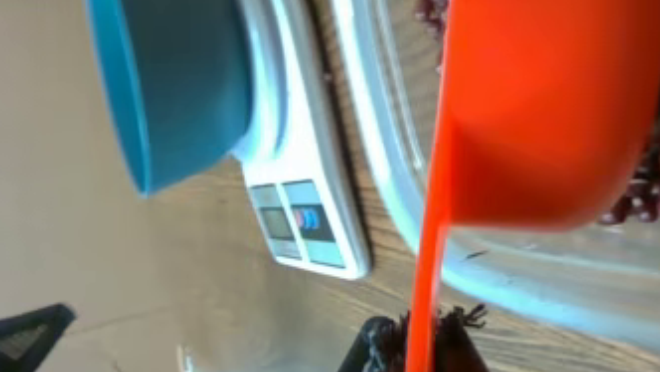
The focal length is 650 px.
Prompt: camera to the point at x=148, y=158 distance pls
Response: 35.5 centimeters

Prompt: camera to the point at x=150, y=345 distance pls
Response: 117.3 centimeters

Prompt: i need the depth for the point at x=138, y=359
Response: 116.2 centimeters

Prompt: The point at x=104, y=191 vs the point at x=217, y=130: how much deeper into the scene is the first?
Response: 76.3 centimeters

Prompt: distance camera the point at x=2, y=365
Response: 49.8 centimeters

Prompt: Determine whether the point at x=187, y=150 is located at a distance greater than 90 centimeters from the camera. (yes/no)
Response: no

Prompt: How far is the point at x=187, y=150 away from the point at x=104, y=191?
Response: 82.1 centimeters

